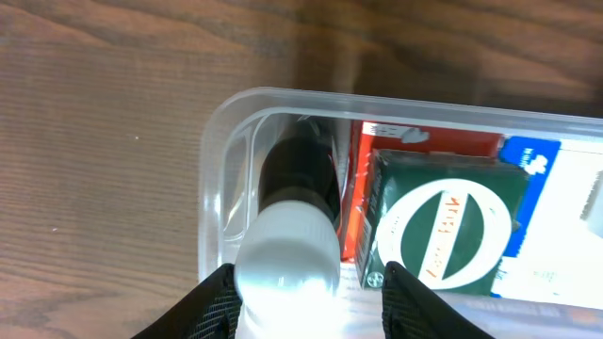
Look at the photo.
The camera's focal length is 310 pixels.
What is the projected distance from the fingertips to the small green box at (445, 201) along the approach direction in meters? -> 0.039 meters.
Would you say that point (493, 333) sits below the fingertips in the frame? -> Yes.
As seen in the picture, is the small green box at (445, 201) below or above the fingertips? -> Above.
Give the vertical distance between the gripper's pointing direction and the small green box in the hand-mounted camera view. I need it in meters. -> Up: 0.004 meters.
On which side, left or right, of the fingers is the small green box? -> Right.
